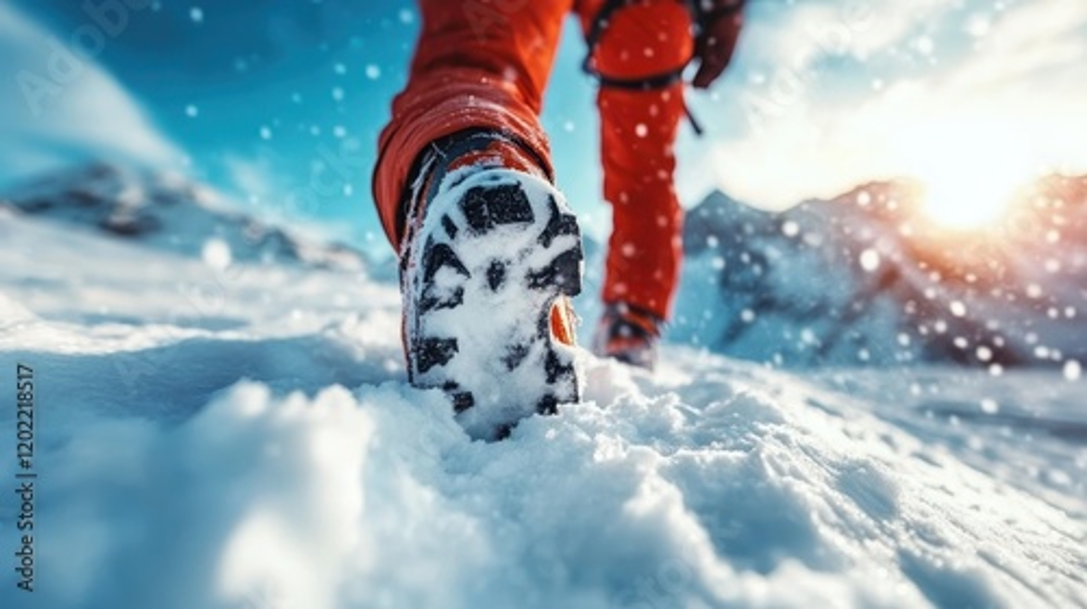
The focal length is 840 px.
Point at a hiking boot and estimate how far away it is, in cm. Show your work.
Location: (490, 286)
Edge pixels: (475, 133), (505, 433)
Apparent size = sqrt((505 - 475)^2 + (433 - 133)^2) = 301 px
Actual size: about 21.0 cm
Distance = focal length * actual size / apparent size = 840 * 21.0 / 301 = 58.6 cm
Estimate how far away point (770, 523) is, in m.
0.453
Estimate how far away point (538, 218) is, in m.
0.579
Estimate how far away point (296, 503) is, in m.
0.386
